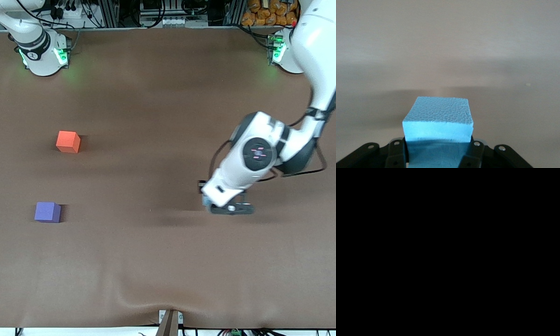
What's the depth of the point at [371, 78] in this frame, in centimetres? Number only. 24
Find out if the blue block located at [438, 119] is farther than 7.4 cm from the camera yes
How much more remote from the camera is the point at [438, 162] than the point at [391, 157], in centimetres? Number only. 3
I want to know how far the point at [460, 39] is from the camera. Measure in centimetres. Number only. 24
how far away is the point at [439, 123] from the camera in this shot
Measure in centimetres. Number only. 11
